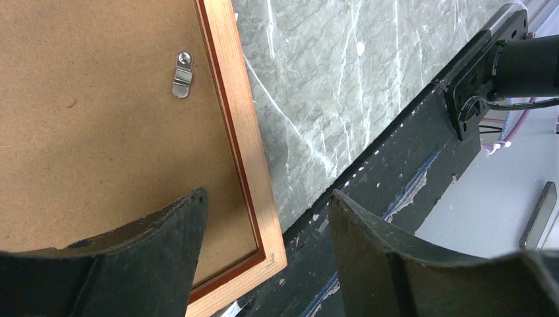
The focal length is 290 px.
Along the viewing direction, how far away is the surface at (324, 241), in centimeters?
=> Close to 22.5 centimeters.
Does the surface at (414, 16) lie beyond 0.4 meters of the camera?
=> No.
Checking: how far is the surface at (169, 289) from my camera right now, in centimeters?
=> Around 9.9 centimeters.
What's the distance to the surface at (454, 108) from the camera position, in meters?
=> Somewhere near 0.295 meters.
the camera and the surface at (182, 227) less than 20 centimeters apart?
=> Yes.
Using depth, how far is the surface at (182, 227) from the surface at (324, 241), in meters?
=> Roughly 0.142 meters in a straight line.
